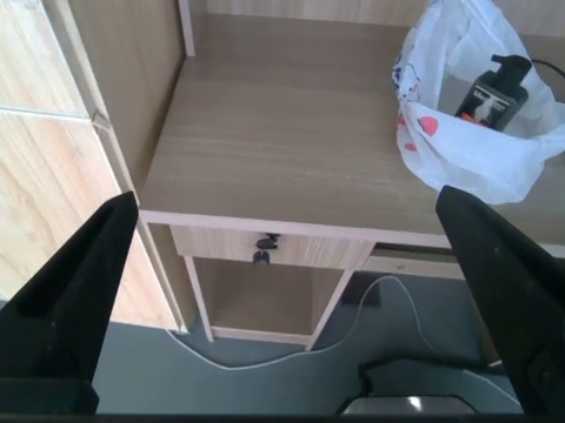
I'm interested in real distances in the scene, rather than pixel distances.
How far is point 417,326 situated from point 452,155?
0.767 metres

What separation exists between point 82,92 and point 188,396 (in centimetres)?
82.9

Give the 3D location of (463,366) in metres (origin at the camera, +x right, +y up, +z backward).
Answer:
(0.472, -0.409, -1.078)

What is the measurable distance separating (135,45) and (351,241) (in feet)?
1.201

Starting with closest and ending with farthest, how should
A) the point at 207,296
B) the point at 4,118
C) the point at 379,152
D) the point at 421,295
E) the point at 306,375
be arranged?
the point at 4,118
the point at 379,152
the point at 207,296
the point at 306,375
the point at 421,295

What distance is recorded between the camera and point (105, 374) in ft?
3.204

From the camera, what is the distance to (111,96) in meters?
0.419

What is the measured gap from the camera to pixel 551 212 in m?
0.526

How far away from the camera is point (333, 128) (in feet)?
1.895

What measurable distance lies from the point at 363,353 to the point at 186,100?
81.6 centimetres

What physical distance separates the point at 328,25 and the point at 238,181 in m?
0.404

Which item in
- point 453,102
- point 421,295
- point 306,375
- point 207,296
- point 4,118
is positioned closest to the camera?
point 4,118

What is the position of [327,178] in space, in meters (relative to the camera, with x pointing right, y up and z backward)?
(0.056, 0.043, -0.521)

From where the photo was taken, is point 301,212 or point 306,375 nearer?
point 301,212

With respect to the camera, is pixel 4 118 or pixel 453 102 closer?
pixel 4 118

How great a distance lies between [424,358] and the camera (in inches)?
42.46

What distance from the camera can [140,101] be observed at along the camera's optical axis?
1.647 feet

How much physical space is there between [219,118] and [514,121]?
1.400 ft

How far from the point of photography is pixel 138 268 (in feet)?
2.259

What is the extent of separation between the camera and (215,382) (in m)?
0.989

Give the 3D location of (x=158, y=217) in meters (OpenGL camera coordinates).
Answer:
(-0.155, -0.008, -0.476)

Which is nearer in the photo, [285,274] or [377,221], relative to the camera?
[377,221]

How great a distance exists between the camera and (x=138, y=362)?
3.266 ft
